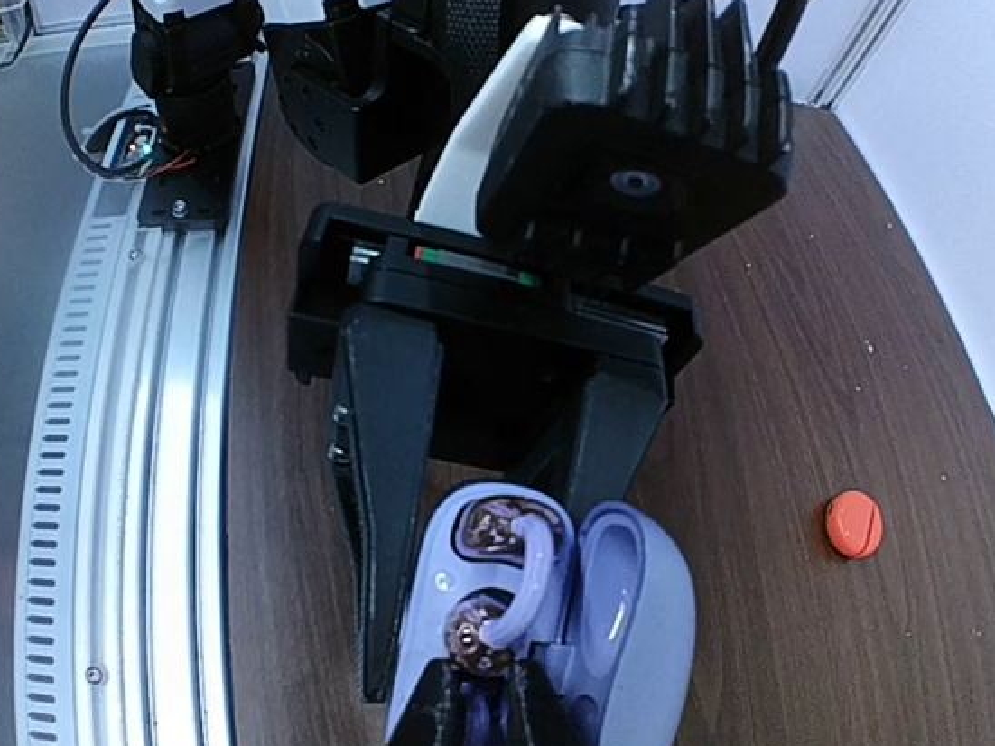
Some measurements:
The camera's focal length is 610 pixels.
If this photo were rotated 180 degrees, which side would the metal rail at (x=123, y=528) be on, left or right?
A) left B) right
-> B)
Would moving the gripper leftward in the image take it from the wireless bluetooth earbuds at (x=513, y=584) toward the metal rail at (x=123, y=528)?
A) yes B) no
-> A)
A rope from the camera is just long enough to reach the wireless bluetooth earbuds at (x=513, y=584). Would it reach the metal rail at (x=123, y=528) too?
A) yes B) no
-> B)
